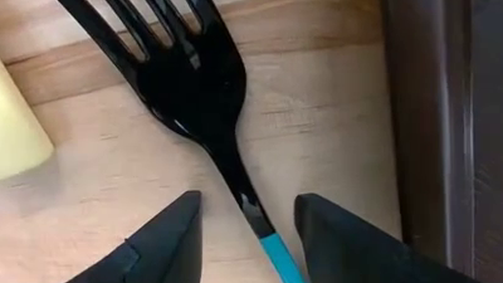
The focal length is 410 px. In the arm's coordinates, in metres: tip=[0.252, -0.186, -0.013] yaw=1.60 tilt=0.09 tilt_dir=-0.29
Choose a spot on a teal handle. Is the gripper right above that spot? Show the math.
Teal handle: pixel (273, 244)
Going straight down, the gripper lands at: (259, 212)
Gap right in the image ≈ 0.004 m
Gap up in the image ≈ -0.006 m
Image right, in the arm's axes = (cos(yaw), sin(yaw)) = (cos(1.60), sin(1.60)) = (-0.029, 1.000)
Image up, in the arm's axes = (-sin(yaw), cos(yaw)) = (-1.000, -0.029)
Move = gap right * image right + gap up * image up = 0.004 * (-0.029, 1.000) + (-0.006) * (-1.000, -0.029) = (0.006, 0.004) m
New position = tip + move = (0.252, -0.186) + (0.006, 0.004) = (0.258, -0.182) m
Distance to move = sqrt(0.006^2 + 0.004^2) = 0.007 m
Lined up (within 0.02 m)? 0.007 < 0.02, so yes
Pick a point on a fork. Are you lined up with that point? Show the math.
Fork: pixel (186, 77)
Going straight down, the gripper lands at: (259, 212)
Gap right in the image ≈ -0.017 m
Gap up in the image ≈ 0.039 m
Image right, in the arm's axes = (cos(yaw), sin(yaw)) = (cos(1.60), sin(1.60)) = (-0.029, 1.000)
Image up, in the arm's axes = (-sin(yaw), cos(yaw)) = (-1.000, -0.029)
Move = gap right * image right + gap up * image up = -0.017 * (-0.029, 1.000) + 0.039 * (-1.000, -0.029) = (-0.039, -0.018) m
New position = tip + move = (0.252, -0.186) + (-0.039, -0.018) = (0.213, -0.204) m
Distance to move = sqrt((-0.039)^2 + (-0.018)^2) = 0.043 m
Lined up (within 0.02 m)? 0.043 >= 0.02, so no
